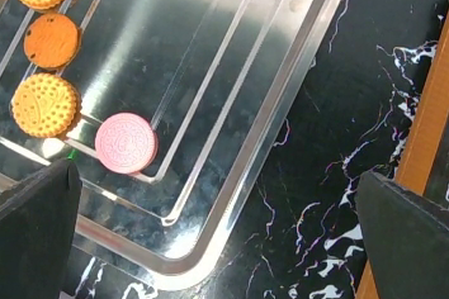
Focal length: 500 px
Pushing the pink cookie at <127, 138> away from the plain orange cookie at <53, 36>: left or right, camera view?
right
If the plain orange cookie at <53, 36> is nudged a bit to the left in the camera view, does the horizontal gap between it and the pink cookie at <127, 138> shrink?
no
